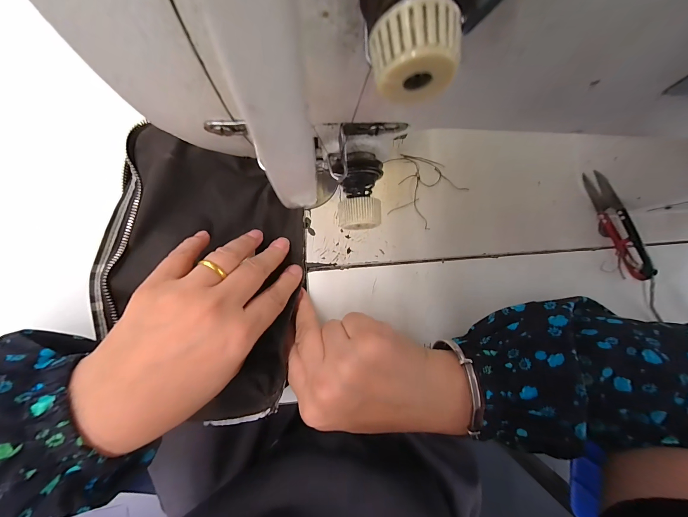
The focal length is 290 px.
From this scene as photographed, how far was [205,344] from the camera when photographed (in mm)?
168

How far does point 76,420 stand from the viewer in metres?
0.148

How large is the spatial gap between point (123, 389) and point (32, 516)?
0.061 m

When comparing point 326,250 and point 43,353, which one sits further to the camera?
point 326,250

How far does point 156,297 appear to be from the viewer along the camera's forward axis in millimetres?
170

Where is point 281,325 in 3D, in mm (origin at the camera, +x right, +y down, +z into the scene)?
(-48, 51, 223)

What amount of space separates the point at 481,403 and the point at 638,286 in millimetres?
217

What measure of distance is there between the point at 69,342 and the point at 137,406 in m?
0.072

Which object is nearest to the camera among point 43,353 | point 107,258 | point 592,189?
point 43,353

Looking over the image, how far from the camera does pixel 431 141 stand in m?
0.269

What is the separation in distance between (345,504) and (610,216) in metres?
0.357

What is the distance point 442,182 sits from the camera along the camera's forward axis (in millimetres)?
270

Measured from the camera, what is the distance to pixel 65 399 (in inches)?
5.92

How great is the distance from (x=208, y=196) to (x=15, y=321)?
408 mm

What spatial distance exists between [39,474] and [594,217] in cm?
42.8

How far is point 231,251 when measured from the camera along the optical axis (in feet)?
0.669

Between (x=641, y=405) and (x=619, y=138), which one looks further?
(x=619, y=138)

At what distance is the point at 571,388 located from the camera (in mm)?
173

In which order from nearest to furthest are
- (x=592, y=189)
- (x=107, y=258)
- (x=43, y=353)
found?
(x=43, y=353) → (x=107, y=258) → (x=592, y=189)

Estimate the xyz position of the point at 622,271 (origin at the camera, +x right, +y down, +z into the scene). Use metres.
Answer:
(0.262, 0.012, 0.273)

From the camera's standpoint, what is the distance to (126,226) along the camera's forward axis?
234 millimetres

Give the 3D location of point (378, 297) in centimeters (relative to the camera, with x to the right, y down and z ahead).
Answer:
(3.1, 3.5, 26.1)
